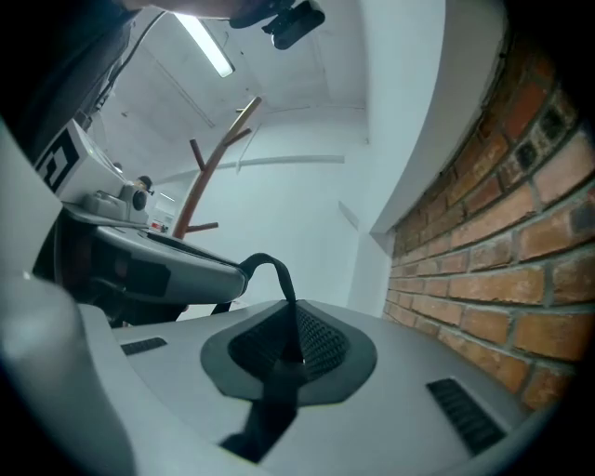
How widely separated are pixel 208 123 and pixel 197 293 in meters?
3.437

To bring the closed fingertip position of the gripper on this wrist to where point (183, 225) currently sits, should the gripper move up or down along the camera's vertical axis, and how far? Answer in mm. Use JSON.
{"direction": "up", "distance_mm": 74}

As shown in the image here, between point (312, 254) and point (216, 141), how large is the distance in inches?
90.03

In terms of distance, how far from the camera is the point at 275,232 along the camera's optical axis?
1052 millimetres

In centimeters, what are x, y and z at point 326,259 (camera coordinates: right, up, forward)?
(20.3, -16.5, 88.0)

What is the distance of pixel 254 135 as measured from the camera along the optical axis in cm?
151.1

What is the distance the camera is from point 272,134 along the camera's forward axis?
4.593 feet

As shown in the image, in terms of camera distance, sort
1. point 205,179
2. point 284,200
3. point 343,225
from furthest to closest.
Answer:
point 284,200
point 343,225
point 205,179

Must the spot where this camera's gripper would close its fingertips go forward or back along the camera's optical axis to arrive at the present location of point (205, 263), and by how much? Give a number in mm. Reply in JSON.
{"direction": "back", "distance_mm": 39}

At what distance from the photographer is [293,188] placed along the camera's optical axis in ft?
3.666

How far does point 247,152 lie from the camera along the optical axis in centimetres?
142.3

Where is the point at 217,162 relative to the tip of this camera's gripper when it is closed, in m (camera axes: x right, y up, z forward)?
(-0.207, 0.250, 0.225)

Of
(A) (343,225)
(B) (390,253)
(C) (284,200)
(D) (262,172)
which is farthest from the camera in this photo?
(D) (262,172)

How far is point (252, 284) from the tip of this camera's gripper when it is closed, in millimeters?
992

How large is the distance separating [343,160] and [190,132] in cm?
363.1

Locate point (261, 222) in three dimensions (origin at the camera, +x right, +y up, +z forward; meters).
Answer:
(-0.271, 0.093, 1.115)

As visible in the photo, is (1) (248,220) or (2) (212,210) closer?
(1) (248,220)

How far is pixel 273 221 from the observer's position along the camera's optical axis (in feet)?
3.556

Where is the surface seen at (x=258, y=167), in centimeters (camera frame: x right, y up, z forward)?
(-36.6, 66.9, 131.5)

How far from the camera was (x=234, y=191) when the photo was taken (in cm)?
132.6

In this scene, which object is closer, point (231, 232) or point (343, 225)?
point (343, 225)

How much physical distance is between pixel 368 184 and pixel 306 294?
0.865 metres

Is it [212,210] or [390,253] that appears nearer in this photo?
[390,253]

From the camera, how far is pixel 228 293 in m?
0.077

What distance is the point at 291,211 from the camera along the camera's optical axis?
3.481 feet

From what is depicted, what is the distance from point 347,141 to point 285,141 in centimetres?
61.2

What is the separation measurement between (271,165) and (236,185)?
0.420 metres
